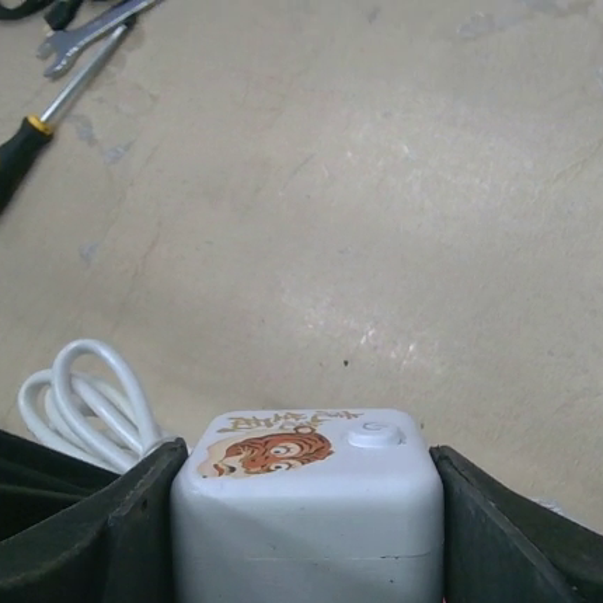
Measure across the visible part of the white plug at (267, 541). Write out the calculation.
Actual span ≈ 5.2 cm
Edge pixels: (173, 541), (442, 541)
Span in the image = 442 - 173 = 269 px
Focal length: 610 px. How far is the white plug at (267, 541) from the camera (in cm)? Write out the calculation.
Depth = focal length · actual span / span in the image = 610 · 5.2 / 269 = 11.8 cm
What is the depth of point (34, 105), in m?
0.454
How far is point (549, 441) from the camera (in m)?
0.271
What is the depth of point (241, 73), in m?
0.375
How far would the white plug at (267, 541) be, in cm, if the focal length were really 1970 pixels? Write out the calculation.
Depth = focal length · actual span / span in the image = 1970 · 5.2 / 269 = 38.1 cm
